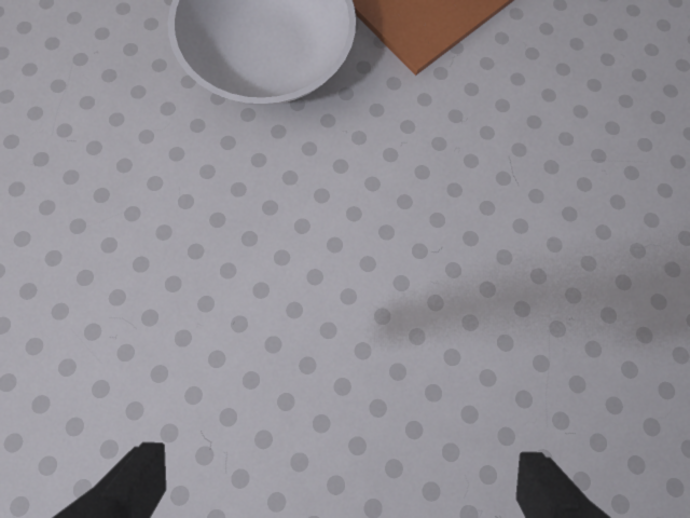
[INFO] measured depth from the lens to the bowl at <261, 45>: 25.2 cm.
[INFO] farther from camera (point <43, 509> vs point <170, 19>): Point <170, 19>.
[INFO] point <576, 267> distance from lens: 23.3 cm.
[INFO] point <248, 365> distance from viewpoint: 21.8 cm.
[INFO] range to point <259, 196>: 23.7 cm.
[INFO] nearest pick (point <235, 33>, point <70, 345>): Point <70, 345>.
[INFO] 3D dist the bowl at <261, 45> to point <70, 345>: 16.5 cm.
